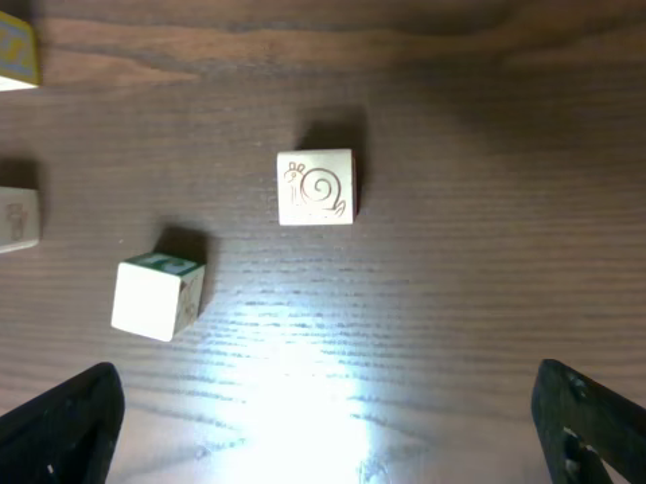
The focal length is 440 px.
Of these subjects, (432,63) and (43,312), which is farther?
(43,312)

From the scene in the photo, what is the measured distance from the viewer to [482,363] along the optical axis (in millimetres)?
207

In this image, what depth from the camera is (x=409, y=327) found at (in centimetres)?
20.9

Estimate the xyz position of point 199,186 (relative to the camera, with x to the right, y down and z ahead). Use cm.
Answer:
(-6.0, -2.7, 21.2)

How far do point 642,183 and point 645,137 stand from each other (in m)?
0.02

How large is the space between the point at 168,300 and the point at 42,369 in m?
0.11

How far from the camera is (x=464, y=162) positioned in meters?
0.19

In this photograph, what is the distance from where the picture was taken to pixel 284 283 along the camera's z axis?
0.21 m

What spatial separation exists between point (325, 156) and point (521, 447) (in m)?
0.17

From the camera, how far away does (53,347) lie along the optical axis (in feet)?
0.78

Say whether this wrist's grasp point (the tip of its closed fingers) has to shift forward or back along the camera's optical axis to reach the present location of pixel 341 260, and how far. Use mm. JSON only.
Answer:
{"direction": "forward", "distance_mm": 113}

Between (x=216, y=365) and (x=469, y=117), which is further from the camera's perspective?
(x=216, y=365)

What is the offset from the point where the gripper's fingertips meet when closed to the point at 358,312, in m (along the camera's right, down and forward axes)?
(0.018, 0.000, 0.116)

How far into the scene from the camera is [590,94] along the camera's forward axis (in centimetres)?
18.4

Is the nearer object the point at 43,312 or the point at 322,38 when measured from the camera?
the point at 322,38

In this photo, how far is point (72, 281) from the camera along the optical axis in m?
0.23

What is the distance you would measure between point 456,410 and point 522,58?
0.537 feet

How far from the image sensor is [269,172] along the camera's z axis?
8.13 inches

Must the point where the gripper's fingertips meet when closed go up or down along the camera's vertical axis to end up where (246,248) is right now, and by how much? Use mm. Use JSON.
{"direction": "up", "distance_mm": 31}

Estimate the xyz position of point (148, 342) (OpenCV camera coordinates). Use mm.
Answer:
(-92, 53, 228)

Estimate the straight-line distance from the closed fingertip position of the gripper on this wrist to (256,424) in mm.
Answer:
149

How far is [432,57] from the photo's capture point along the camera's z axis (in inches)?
7.47

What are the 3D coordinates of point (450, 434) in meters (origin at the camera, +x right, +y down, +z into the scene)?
(0.062, 0.095, 0.214)

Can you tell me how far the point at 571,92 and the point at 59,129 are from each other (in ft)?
0.79

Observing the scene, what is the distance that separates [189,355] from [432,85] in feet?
0.58
